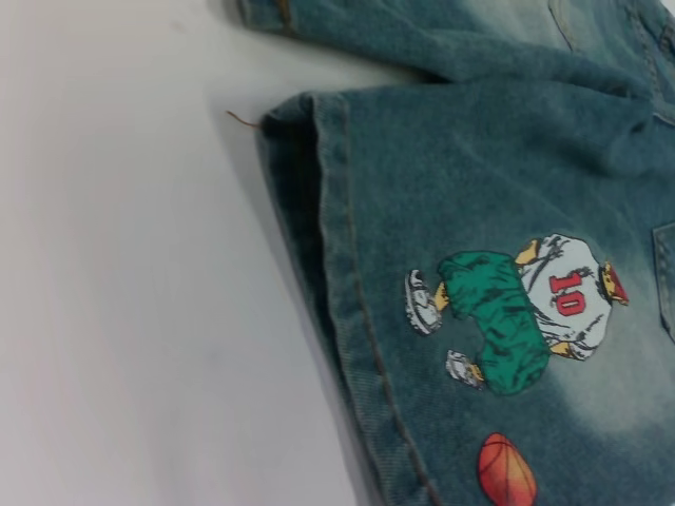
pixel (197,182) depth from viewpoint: 19.5 cm
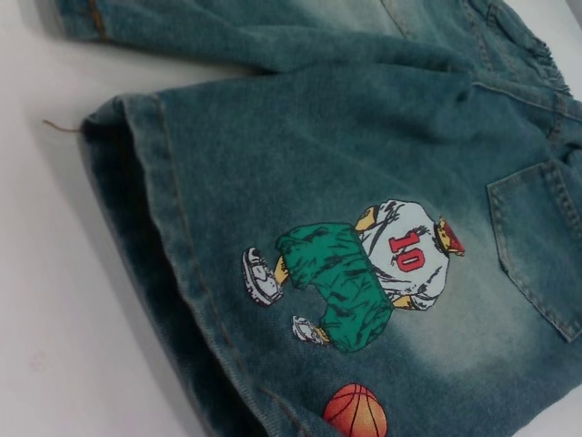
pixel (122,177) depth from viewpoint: 20.1 cm
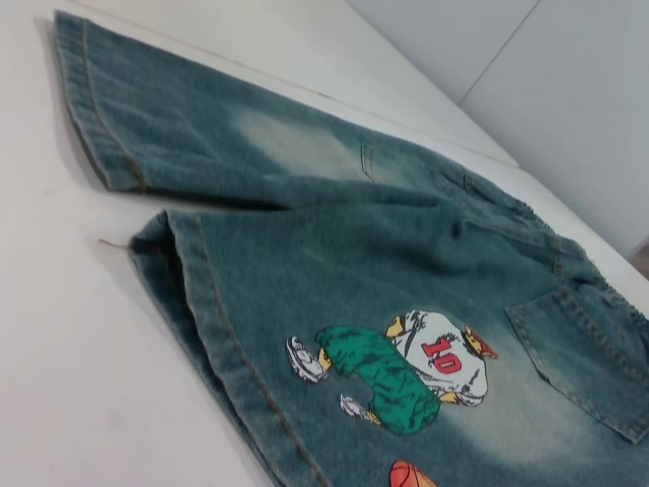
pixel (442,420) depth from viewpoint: 28.2 cm
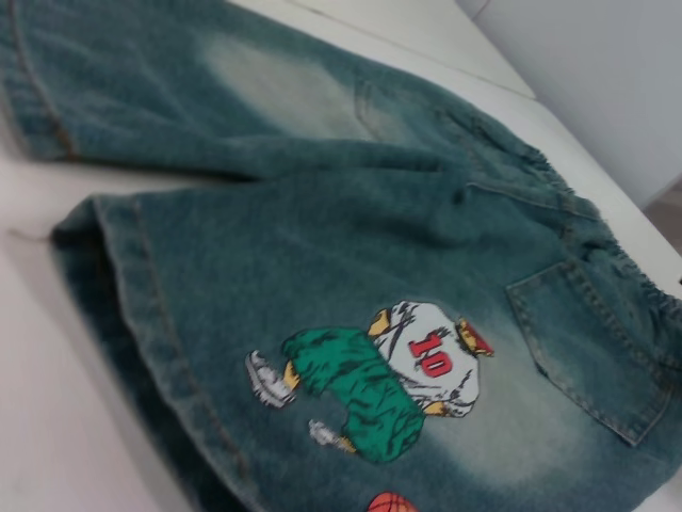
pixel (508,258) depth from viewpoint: 42.8 cm
